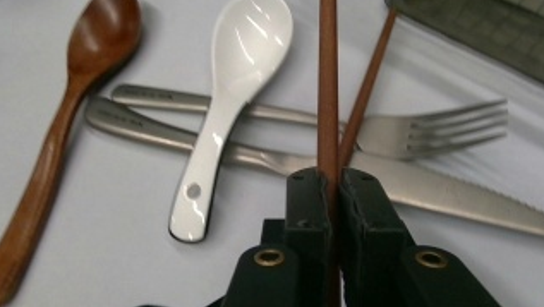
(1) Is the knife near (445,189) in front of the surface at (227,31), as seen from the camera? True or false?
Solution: True
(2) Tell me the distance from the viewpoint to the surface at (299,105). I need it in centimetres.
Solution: Around 19 cm
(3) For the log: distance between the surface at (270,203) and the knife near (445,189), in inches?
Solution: Around 3 in
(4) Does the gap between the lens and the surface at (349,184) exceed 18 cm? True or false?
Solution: False
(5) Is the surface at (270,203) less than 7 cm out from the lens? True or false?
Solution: False
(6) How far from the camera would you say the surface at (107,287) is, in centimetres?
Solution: Around 15 cm
